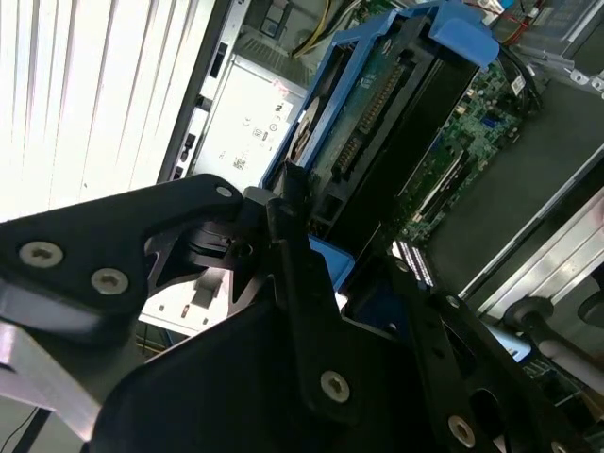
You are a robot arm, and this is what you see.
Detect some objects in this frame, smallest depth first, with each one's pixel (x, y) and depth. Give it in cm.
- green circuit board: [384, 72], 11.5 cm
- green circuit board: [487, 119], 45.0 cm

